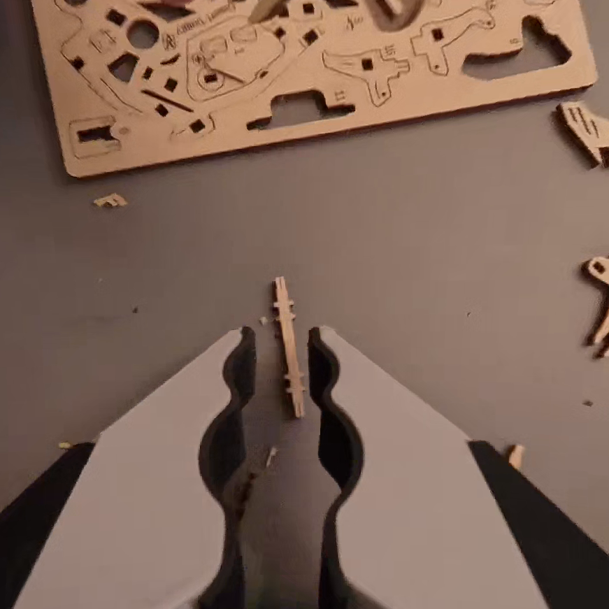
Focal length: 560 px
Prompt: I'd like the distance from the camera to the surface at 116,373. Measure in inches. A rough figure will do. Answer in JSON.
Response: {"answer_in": 6}

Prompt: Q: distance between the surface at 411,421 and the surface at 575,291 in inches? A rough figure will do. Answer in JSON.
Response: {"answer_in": 4}

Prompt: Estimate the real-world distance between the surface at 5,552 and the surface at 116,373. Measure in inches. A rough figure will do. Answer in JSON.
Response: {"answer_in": 4}

